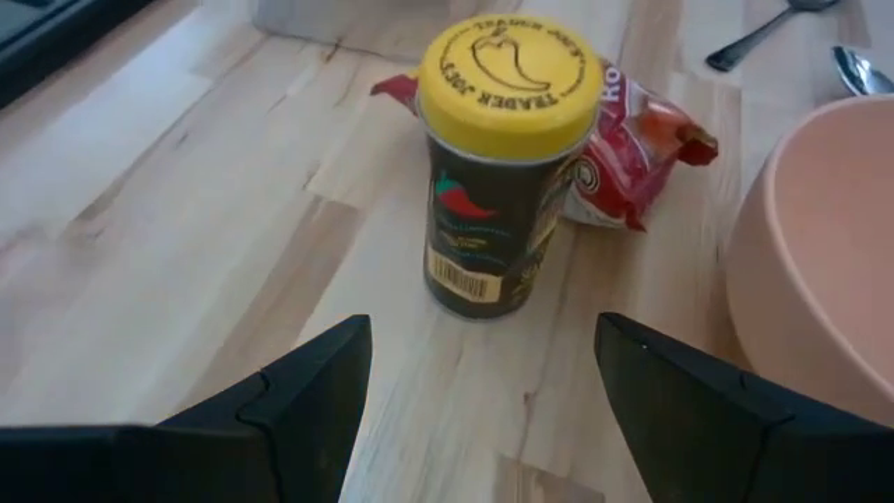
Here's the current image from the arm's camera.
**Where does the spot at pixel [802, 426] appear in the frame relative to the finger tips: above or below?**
below

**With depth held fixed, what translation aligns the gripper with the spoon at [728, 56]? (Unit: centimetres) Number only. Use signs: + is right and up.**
[17.8, 7.9]

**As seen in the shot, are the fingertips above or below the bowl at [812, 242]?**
below

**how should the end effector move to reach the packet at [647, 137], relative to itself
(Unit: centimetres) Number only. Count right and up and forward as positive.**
[8.0, 3.6, 11.5]

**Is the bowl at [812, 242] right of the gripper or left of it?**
right

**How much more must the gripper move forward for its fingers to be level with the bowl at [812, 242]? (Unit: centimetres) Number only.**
9.2

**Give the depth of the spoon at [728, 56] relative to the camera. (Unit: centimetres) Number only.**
30.4

